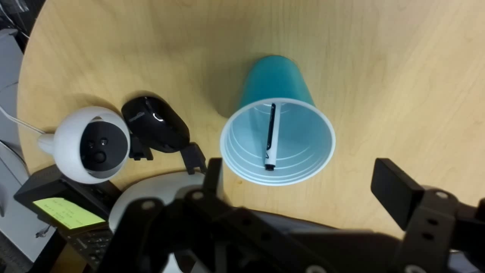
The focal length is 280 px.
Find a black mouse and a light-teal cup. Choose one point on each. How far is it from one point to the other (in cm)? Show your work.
Black mouse: at (155, 124), depth ≈ 33.4 cm
Light-teal cup: at (275, 84), depth ≈ 23.7 cm
Difference in the image plane ≈ 13.6 cm
Depth difference = 33.4 − 23.7 = 9.7 cm
Total distance = √(difference in the image plane² + depth difference²) = √(13.6² + 9.7²) = 16.7 cm
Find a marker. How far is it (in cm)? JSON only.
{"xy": [273, 132], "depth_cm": 28.5}
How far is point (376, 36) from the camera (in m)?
0.287
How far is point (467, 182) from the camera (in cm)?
40.9
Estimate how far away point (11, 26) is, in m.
0.987
